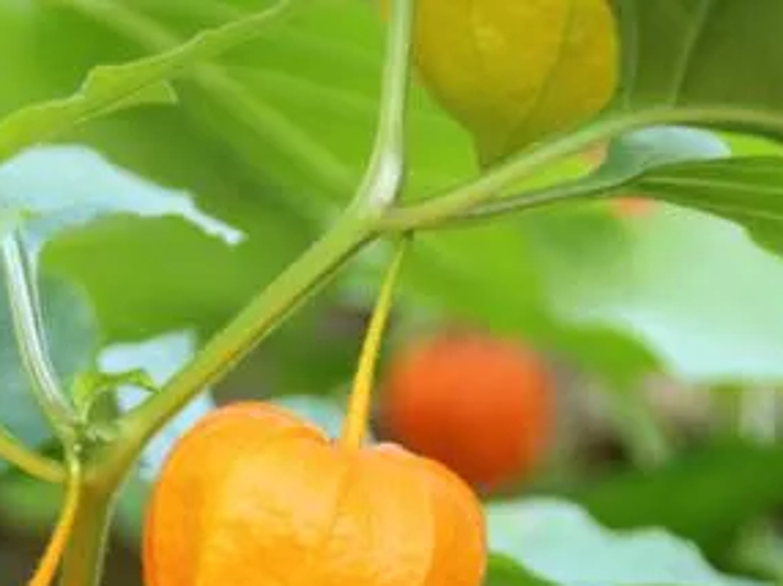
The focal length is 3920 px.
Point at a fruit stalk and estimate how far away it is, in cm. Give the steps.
Position in the image: (370, 354)
Endpoints: (349, 444), (401, 239)
Size in the image = sqrt((401 - 349)^2 + (444 - 239)^2) = 211 px
Real size ≈ 2.9 cm
Distance = focal length * real size / size in the image = 3920 * 2.9 / 211 = 53.9 cm
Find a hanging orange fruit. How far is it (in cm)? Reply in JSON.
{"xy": [302, 576], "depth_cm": 51.9}
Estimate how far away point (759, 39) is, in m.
0.555
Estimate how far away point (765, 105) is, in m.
0.562
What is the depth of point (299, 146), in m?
0.738
